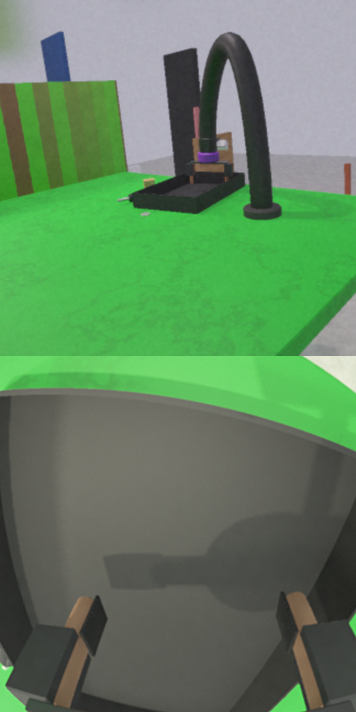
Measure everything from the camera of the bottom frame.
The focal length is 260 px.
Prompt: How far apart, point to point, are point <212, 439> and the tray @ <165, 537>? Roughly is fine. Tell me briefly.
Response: Close to 2 inches.

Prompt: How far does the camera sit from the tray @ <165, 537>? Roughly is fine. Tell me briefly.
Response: Depth: 5 inches.

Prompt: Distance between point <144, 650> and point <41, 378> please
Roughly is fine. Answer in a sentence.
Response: I'd say 8 inches.

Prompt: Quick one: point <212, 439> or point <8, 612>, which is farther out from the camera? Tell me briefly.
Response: Point <8, 612>, by depth.

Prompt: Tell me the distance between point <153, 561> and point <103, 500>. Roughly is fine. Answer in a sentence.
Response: My estimate is 2 inches.

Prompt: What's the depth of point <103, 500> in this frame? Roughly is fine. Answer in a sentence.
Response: Point <103, 500> sits about 5 inches away.

